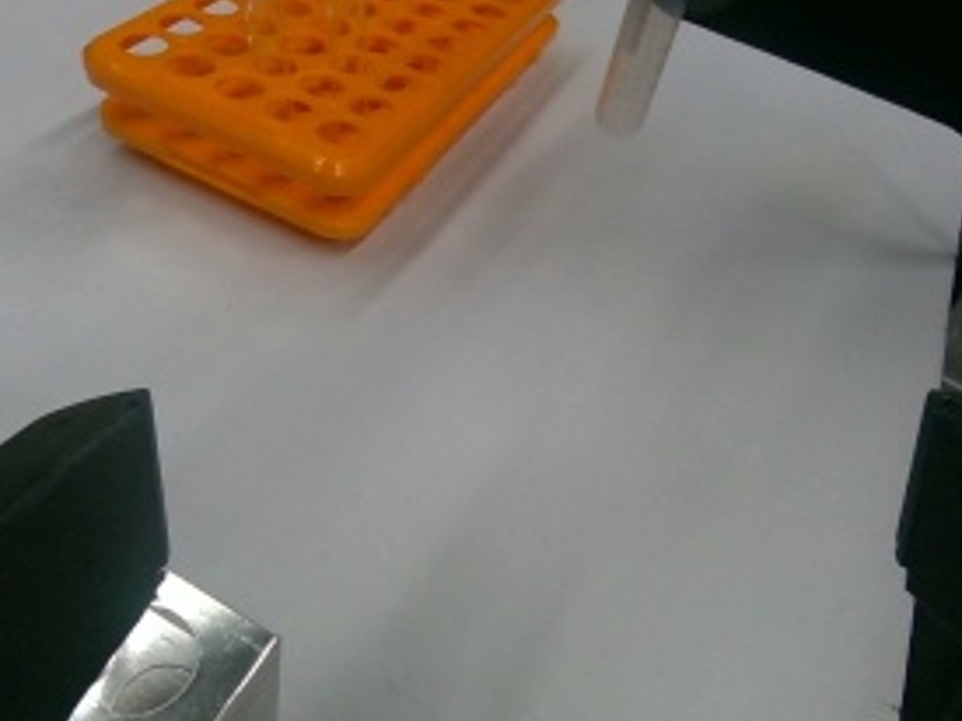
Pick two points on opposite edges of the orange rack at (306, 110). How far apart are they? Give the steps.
Actual size ≈ 17.5 cm
Opposite edges: (106, 92), (498, 92)
Apparent size = 498 − 106 = 392 px
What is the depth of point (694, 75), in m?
0.460
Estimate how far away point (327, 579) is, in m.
0.222
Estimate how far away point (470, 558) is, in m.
0.235
